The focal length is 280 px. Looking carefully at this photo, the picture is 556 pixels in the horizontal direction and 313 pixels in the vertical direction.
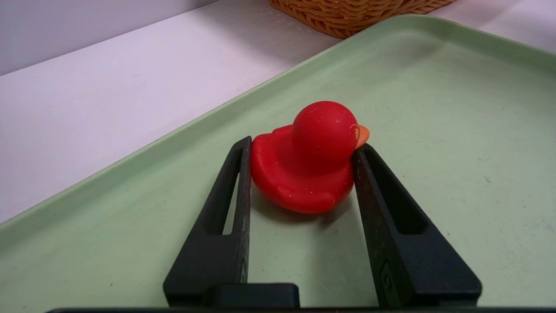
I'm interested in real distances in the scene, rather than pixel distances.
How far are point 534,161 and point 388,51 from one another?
118 mm

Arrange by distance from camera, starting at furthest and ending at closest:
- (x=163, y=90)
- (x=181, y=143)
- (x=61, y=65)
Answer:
(x=61, y=65)
(x=163, y=90)
(x=181, y=143)

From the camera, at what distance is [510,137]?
15.2cm

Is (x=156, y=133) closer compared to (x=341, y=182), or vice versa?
(x=341, y=182)

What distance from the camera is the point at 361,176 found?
0.345 ft

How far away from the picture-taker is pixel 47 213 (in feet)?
0.41

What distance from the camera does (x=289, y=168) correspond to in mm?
121

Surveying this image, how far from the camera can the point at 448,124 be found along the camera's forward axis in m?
0.16

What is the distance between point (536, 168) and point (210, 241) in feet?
0.52

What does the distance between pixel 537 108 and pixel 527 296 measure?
120mm

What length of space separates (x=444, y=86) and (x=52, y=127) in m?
0.26

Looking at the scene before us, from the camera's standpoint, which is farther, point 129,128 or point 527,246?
point 129,128

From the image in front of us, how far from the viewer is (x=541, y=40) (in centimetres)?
22.2

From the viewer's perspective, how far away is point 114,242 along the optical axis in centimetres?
12.1

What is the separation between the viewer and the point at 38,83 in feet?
0.69

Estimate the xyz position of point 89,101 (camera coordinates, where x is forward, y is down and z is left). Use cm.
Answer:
(19.6, -3.7, 13.1)

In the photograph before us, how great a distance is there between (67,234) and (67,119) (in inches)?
3.73

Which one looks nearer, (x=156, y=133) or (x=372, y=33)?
(x=156, y=133)

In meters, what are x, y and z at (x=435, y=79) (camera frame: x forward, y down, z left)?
(0.189, -0.051, -0.109)

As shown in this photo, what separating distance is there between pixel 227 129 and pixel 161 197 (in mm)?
52

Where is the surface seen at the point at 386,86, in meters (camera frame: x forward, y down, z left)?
(0.186, -0.045, -0.074)

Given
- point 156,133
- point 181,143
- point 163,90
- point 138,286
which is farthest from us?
point 163,90

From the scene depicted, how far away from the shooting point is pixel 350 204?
13.0cm
